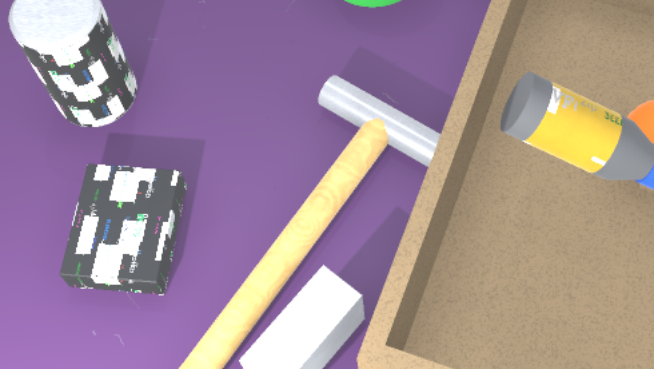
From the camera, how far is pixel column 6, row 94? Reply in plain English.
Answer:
Its depth is about 33.8 inches.
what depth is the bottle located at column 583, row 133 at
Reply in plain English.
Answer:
I'd say 27.0 inches.
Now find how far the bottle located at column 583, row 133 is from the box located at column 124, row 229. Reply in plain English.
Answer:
Roughly 13.4 inches in a straight line.
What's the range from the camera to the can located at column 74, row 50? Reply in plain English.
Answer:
About 29.1 inches from the camera.
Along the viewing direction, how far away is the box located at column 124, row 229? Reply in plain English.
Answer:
It's roughly 30.3 inches from the lens.
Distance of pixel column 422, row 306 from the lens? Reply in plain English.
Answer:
Close to 29.6 inches.
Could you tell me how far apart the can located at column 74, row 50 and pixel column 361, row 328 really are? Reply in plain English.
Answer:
Somewhere around 11.3 inches.
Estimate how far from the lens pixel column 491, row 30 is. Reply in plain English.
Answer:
28.0 inches from the camera.
